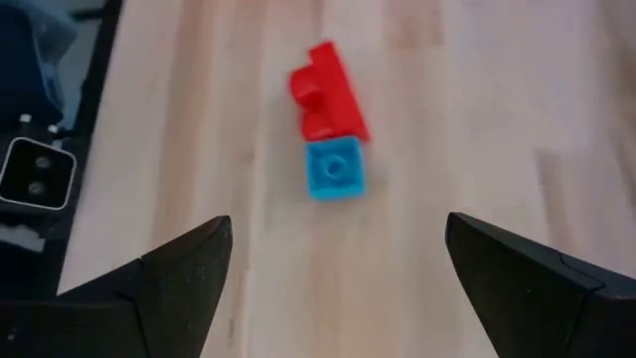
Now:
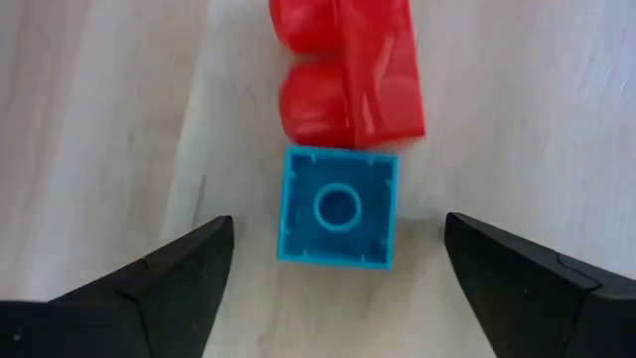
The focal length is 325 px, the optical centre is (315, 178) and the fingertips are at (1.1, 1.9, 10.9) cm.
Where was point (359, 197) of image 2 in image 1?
[343, 159]
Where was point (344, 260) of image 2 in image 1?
[341, 188]
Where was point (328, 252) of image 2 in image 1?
[333, 186]
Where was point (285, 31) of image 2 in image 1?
[297, 95]
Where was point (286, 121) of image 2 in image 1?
[305, 134]
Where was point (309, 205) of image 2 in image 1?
[322, 169]
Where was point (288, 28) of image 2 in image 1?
[298, 94]
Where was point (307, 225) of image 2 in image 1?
[322, 177]
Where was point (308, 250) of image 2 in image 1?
[324, 187]
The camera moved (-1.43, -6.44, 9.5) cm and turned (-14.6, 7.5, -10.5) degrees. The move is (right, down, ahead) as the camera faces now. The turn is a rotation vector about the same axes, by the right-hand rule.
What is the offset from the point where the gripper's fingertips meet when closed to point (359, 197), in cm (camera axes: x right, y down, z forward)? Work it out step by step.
In image 1: (343, 159)
Lens distortion: small
With the camera's turn undone = (343, 159) rotated by (14.6, -7.5, 10.5) degrees = (312, 75)
Disparity in y = 75 - 197 = -122 px
Pixels from centre = 75 - 178 = -103 px
Depth = (focal length * move down - pixels from centre * move ahead) / disparity = (325 * (-6.44) - (-103) * 9.5) / (-122) = (-2093 - (-978.5)) / (-122) = -1114.5 / (-122) = 9.1 cm
Right of the camera = (x - centre x) * depth / focal length = (359 - 315) * 9.1 / 325 = 1.2 cm
Down from the camera = (y - centre y) * depth / focal length = (197 - 178) * 9.1 / 325 = 0.5 cm
From the fingertips = (right, down, depth) - fingertips = (1.2, 0.5, 9.1) - (1.1, 1.9, 10.9) = (0.1, -1.4, -1.8) cm
Is that point where the fingertips would close? no
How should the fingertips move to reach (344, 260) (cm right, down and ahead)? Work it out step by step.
In image 1: (341, 188)
Lens distortion: small
With the camera's turn undone = (341, 188) rotated by (14.6, -7.5, 10.5) degrees = (304, 105)
Disparity in y = 105 - 260 = -155 px
Pixels from centre = 105 - 178 = -73 px
Depth = (focal length * move down - pixels from centre * move ahead) / disparity = (325 * (-6.44) - (-73) * 9.5) / (-155) = (-2093 - (-693.5)) / (-155) = -1399.5 / (-155) = 9.0 cm
Right of the camera = (x - centre x) * depth / focal length = (344 - 315) * 9.0 / 325 = 0.8 cm
Down from the camera = (y - centre y) * depth / focal length = (260 - 178) * 9.0 / 325 = 2.3 cm
From the fingertips = (right, down, depth) - fingertips = (0.8, 2.3, 9.0) - (1.1, 1.9, 10.9) = (-0.3, 0.4, -1.9) cm
Is that point where the fingertips would close? yes
